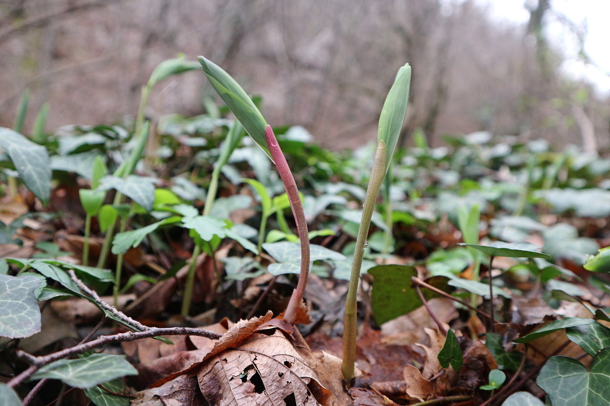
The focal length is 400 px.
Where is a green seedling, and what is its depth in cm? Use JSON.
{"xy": [373, 188], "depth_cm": 16.1}
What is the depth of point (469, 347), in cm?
20.2
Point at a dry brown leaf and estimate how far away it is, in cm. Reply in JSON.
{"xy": [225, 342], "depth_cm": 17.4}
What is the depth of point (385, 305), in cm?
22.5
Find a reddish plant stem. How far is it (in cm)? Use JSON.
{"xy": [297, 220], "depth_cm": 17.2}
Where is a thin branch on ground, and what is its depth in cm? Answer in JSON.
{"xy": [102, 342], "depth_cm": 14.8}
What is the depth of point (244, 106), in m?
0.160
